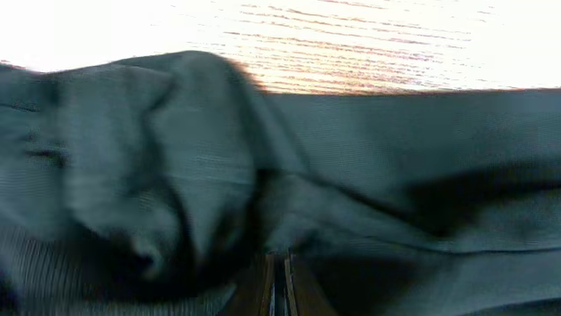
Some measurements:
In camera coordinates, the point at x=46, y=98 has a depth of 119 mm.
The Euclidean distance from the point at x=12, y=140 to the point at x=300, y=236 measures 133 mm.
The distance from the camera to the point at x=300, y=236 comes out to 136 mm.
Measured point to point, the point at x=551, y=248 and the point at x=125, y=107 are 202 mm apart.
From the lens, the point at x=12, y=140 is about 124 mm away.
